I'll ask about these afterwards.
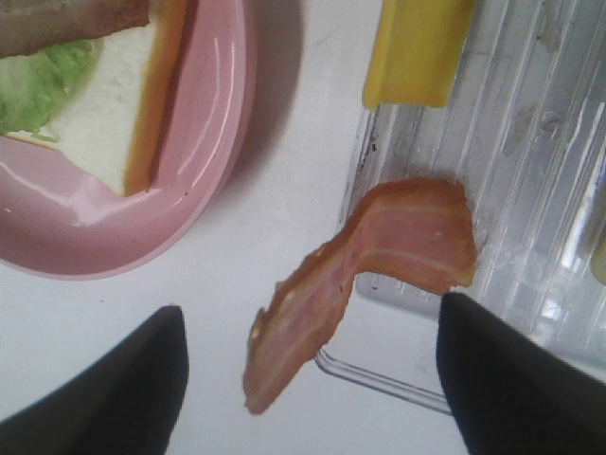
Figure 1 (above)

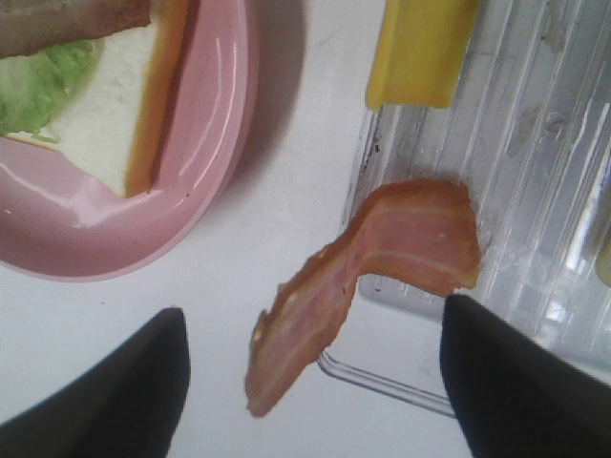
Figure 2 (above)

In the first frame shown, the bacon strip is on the right.
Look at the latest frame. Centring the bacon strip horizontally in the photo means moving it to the left.
